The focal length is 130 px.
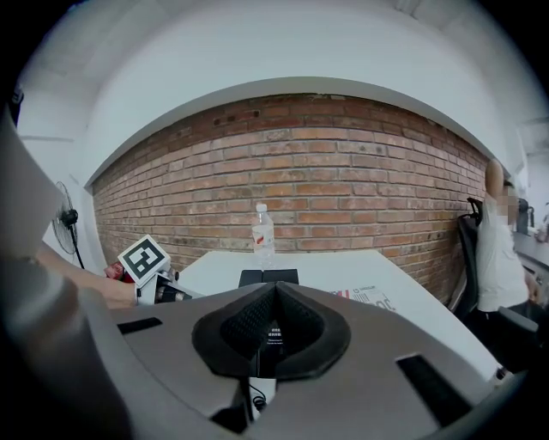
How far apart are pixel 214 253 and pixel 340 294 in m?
0.554

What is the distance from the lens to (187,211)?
0.607m

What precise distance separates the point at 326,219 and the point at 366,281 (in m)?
0.294

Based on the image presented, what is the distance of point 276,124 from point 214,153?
1.016ft

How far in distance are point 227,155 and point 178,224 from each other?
465mm

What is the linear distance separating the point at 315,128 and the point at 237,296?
0.614m

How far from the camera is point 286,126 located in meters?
0.482

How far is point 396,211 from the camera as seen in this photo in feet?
1.575

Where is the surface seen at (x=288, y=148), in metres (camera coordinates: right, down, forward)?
(0.054, -0.294, 0.498)

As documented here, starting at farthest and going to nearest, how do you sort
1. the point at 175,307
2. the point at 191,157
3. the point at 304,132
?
1. the point at 191,157
2. the point at 304,132
3. the point at 175,307

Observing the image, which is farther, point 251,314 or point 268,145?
point 268,145

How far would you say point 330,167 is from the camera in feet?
1.613

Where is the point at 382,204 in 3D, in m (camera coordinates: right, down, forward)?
(0.479, -0.063, 0.486)

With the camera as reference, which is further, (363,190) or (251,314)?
(363,190)

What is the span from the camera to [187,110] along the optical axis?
1.390ft

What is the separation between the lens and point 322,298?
78 millimetres

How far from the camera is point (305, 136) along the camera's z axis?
1.574 feet

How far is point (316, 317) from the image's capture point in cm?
6.0

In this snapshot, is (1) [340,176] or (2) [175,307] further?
(1) [340,176]

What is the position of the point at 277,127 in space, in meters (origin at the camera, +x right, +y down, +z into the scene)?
(0.008, -0.390, 0.486)

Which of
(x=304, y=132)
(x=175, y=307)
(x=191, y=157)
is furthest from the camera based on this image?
(x=191, y=157)

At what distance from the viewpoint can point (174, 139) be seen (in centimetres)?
54.8

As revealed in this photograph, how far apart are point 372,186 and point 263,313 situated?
0.622m
